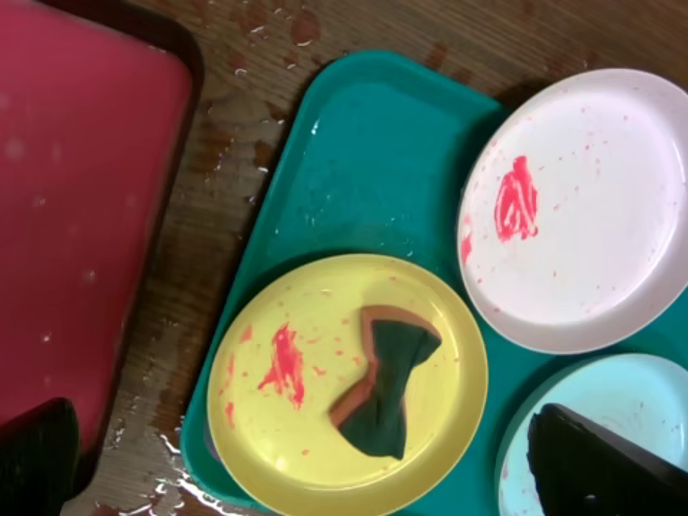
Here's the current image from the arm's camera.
In camera coordinates, the pale plate at pixel <634, 392> has a depth of 0.359 m.
The left/right displacement of the pale plate at pixel <634, 392> relative to the tool tip is 0.256 m right.
